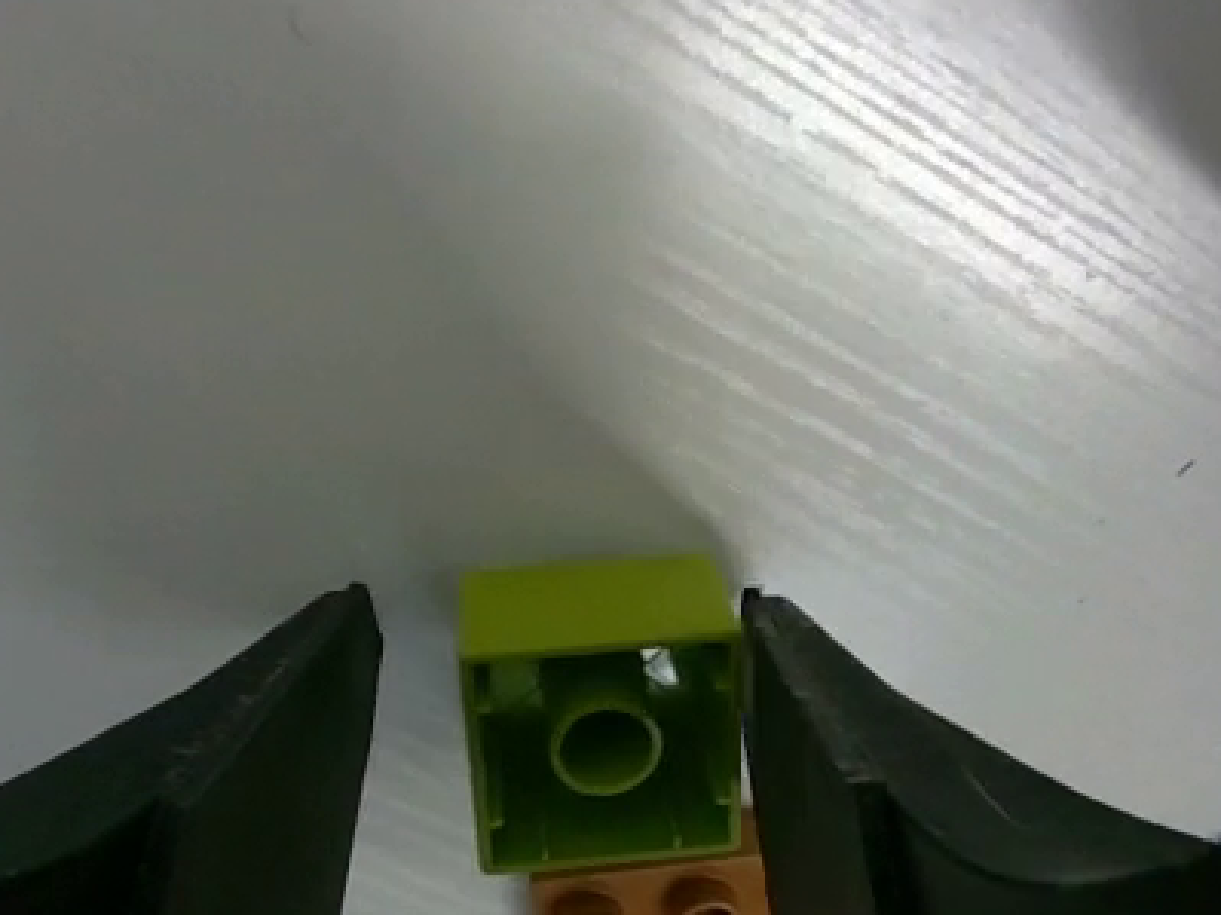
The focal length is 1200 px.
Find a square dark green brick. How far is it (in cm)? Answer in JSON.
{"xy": [598, 665], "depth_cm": 14.1}
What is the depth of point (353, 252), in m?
0.134
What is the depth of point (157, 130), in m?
0.127
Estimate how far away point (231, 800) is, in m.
0.092
